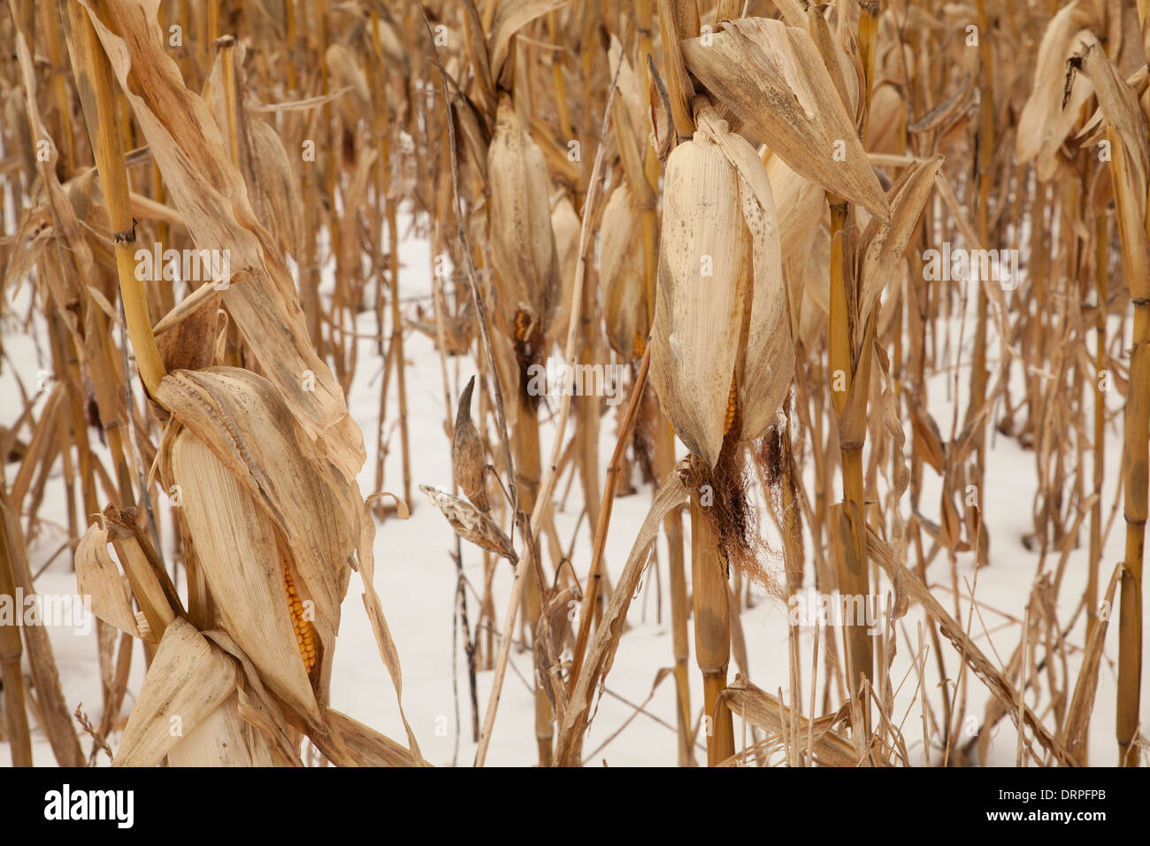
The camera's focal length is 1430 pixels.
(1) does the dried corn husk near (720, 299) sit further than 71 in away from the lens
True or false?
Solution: False.
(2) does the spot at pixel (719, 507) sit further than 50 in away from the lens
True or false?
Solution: False.
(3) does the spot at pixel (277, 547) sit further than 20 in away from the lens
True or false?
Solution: True.
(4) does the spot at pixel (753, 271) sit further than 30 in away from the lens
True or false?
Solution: True.
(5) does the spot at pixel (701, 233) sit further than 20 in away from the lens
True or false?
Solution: True.
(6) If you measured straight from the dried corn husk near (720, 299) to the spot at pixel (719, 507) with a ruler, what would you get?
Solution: approx 6.3 in
